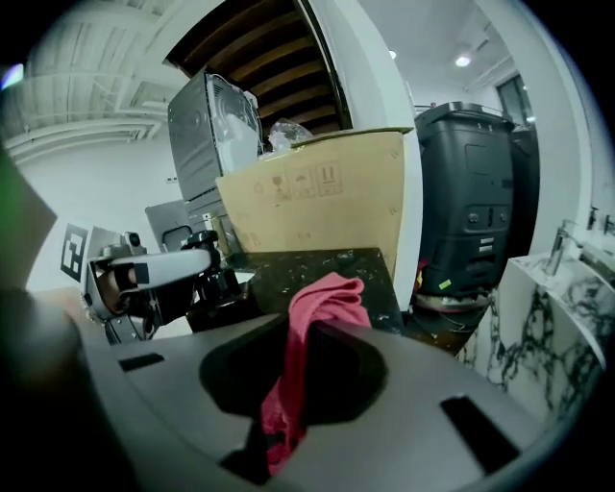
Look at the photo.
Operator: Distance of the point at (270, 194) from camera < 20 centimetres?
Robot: nope
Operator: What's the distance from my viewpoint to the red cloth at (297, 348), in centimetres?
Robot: 9.0
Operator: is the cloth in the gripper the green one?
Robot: No, the cloth at the gripper is pinkish red, not green.
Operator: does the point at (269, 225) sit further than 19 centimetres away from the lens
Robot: yep
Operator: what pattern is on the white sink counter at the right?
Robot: It has dark marble-style veining over white.
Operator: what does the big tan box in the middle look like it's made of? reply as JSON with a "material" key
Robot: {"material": "cardboard"}
